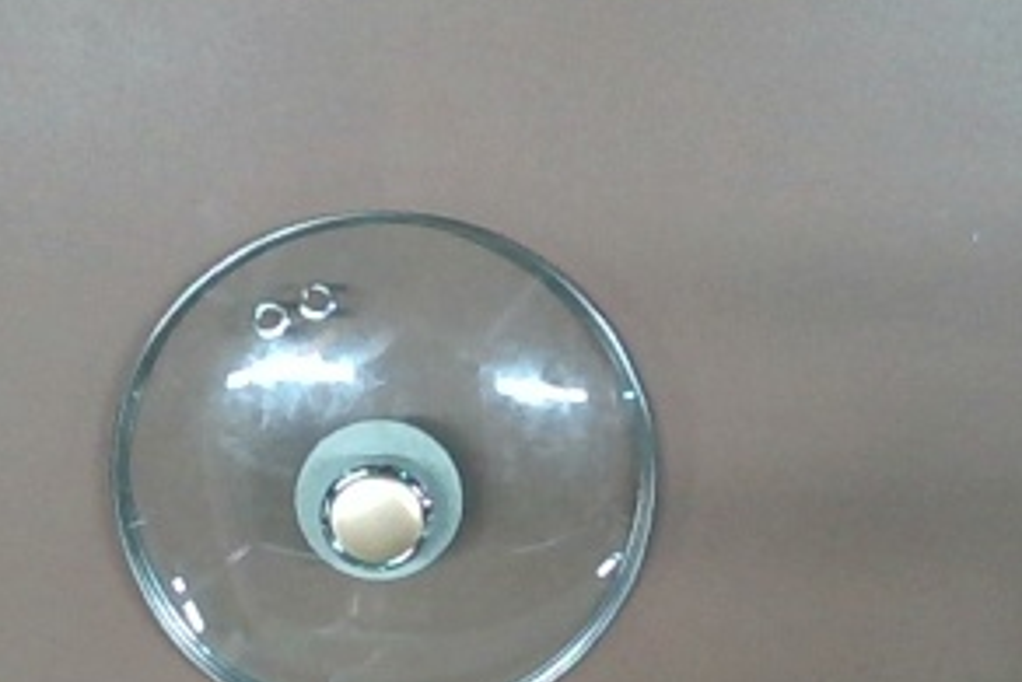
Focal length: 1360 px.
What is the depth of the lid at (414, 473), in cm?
60.3
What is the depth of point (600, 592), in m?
0.61
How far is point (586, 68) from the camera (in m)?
0.56
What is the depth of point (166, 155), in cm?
57.4
